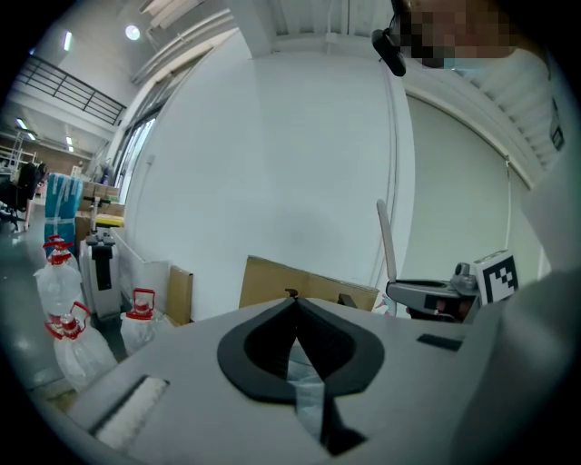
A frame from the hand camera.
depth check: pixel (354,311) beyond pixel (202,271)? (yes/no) No
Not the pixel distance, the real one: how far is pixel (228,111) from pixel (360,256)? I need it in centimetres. 121.6
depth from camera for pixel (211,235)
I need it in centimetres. 68.3
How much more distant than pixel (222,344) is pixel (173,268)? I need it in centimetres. 65.1
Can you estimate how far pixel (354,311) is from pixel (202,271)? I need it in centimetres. 83.6
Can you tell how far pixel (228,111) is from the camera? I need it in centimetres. 72.6
